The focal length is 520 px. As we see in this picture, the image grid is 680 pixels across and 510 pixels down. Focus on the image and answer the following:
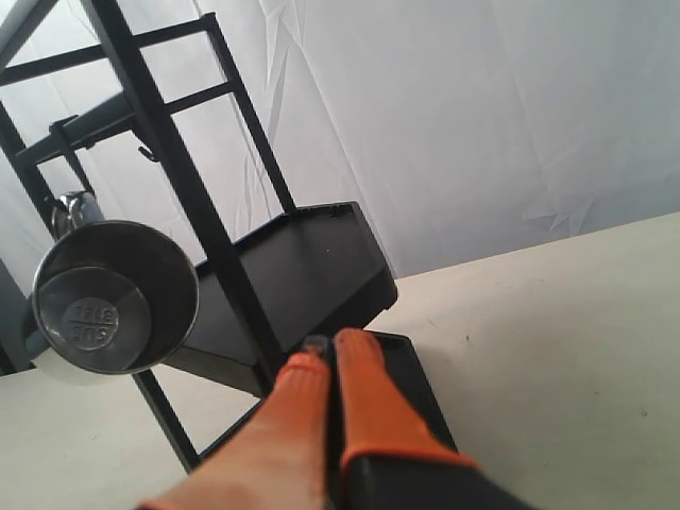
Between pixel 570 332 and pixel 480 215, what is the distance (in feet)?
0.887

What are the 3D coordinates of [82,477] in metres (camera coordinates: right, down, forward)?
(-0.274, 0.260, 0.566)

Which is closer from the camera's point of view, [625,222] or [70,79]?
[625,222]

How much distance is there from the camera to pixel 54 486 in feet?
1.873

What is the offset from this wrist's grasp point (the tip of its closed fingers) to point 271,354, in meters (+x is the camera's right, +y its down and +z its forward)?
(-0.033, 0.028, 0.142)

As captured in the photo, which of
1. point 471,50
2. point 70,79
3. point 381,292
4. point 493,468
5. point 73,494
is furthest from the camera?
point 70,79

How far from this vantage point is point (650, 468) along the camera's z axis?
1.078ft

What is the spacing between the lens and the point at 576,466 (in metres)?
0.350

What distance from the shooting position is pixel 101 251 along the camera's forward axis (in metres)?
0.297

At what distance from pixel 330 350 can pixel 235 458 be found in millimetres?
39

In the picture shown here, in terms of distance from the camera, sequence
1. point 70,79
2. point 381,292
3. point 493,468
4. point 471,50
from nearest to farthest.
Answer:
point 381,292
point 493,468
point 471,50
point 70,79

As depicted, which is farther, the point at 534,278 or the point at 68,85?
the point at 68,85

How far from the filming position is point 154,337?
0.340 m

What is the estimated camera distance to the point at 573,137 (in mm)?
649

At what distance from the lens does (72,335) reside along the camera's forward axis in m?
0.311

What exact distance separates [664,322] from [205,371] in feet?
1.227

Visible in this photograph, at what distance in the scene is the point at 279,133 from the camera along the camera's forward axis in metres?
0.766

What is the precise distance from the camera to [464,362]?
49.7cm

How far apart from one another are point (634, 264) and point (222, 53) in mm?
460

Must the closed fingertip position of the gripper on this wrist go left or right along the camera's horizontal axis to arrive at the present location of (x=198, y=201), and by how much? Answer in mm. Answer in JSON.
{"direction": "left", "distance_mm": 63}

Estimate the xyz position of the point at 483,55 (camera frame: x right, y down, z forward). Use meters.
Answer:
(0.179, -0.220, 0.647)

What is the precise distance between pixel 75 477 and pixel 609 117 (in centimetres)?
72.9

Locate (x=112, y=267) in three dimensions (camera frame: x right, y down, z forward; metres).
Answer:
(-0.136, 0.019, 0.316)

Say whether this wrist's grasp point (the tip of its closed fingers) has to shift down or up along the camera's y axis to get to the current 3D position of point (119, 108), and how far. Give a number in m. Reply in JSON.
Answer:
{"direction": "up", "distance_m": 0.088}

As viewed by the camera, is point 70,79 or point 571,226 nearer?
point 571,226

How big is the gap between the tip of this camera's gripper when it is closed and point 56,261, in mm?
214

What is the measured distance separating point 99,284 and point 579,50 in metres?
0.570
